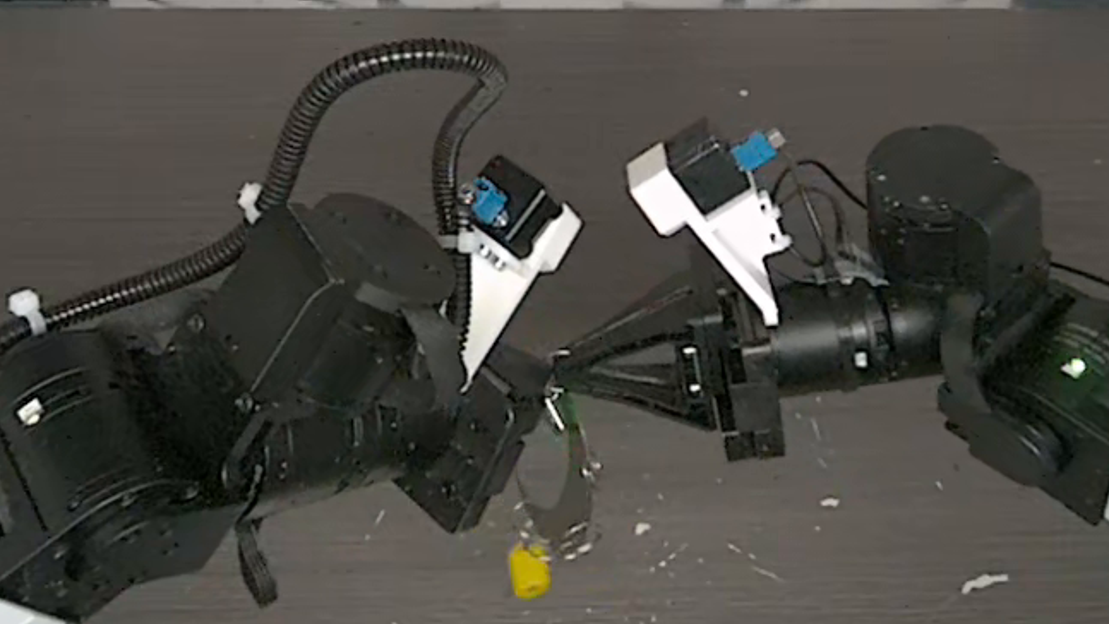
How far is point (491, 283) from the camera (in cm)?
54.2
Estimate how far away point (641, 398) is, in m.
0.619
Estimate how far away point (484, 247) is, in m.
0.522
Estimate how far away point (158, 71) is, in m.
1.255
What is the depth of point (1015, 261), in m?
0.545
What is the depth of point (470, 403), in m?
0.533
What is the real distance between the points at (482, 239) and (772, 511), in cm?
49.9
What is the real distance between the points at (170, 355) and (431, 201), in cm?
11.7
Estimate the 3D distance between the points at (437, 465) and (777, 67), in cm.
79.5
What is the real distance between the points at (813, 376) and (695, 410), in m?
0.058
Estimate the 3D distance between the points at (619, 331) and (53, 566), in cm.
29.3
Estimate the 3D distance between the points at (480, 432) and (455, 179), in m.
0.106
